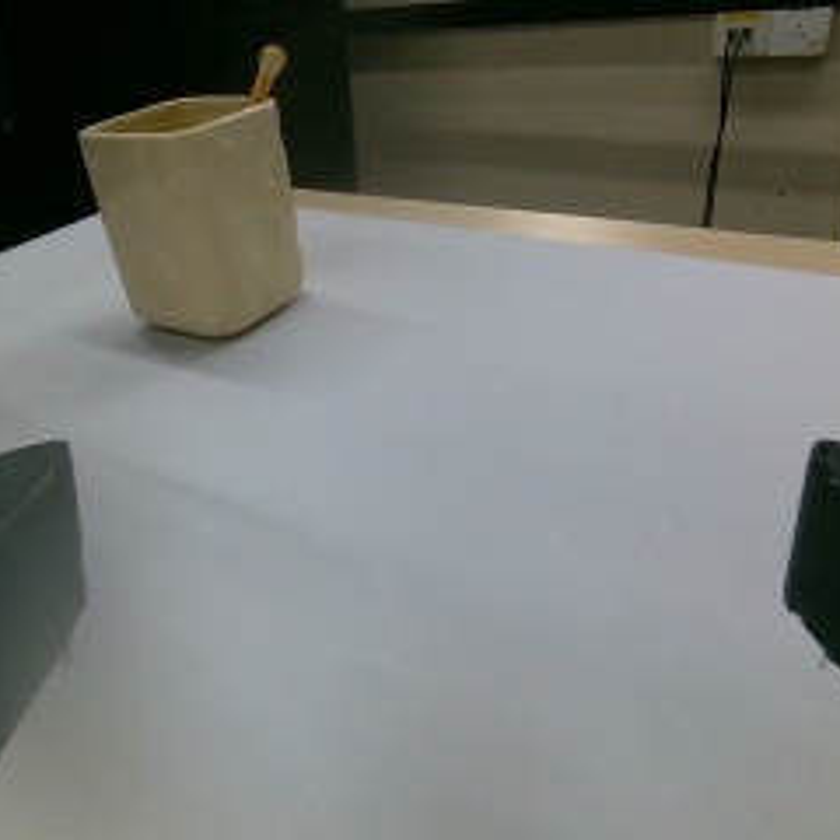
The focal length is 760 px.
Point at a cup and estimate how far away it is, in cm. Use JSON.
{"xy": [183, 159], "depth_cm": 35.3}
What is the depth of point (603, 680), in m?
0.202
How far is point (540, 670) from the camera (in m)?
0.208
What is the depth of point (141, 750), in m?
0.203
